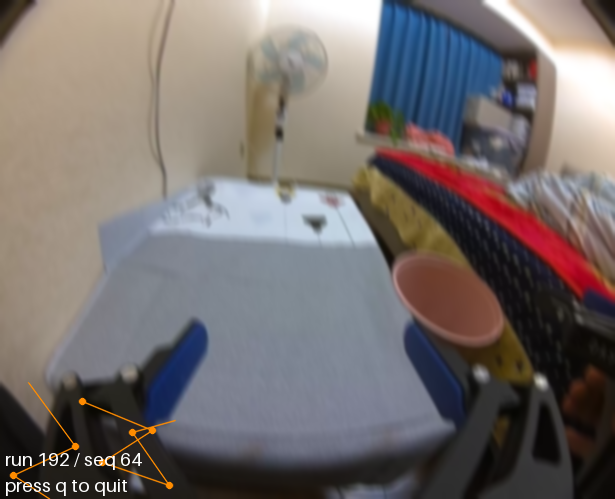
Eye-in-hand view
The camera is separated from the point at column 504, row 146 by 164.6 cm.
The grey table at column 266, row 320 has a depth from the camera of 29.8 cm.
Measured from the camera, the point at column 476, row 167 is 171.7 cm away.
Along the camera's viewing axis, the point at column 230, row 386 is 21.0 cm out.
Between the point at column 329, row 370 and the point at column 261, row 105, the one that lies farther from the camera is the point at column 261, row 105.
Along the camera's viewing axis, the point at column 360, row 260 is 44.2 cm out.
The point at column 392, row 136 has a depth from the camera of 169.2 cm.
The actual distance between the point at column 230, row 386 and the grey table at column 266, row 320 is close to 10.3 cm.
